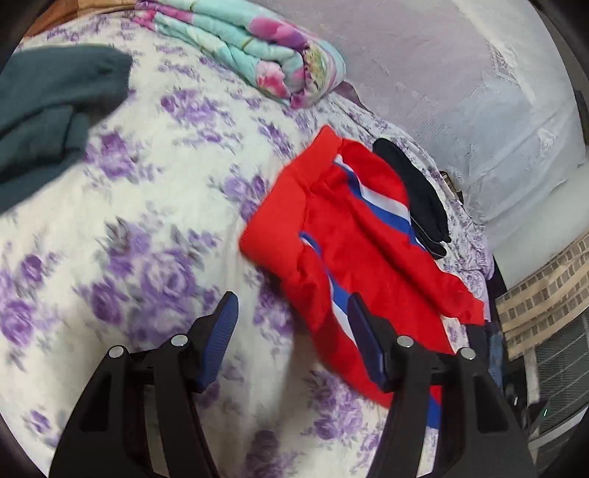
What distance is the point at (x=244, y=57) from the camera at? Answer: ~247 millimeters.
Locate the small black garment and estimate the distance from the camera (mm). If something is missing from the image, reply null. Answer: (x=416, y=188), 485 millimeters
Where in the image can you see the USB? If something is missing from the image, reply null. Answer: null
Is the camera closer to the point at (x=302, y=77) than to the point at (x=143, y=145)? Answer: No.
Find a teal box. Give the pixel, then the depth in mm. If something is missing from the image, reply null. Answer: null
